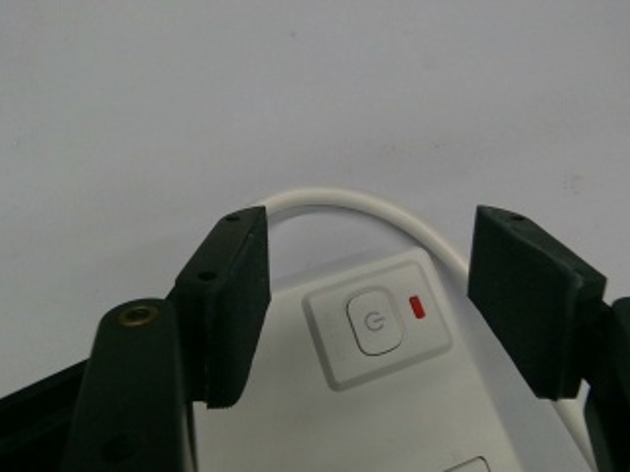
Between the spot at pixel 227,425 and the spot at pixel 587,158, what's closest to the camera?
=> The spot at pixel 227,425.
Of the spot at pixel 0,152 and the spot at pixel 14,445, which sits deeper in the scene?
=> The spot at pixel 0,152.
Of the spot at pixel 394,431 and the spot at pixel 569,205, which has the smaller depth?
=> The spot at pixel 394,431.
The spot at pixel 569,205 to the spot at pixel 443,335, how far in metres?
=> Approximately 0.091 m.
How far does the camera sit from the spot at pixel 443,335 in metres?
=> Approximately 0.123 m.
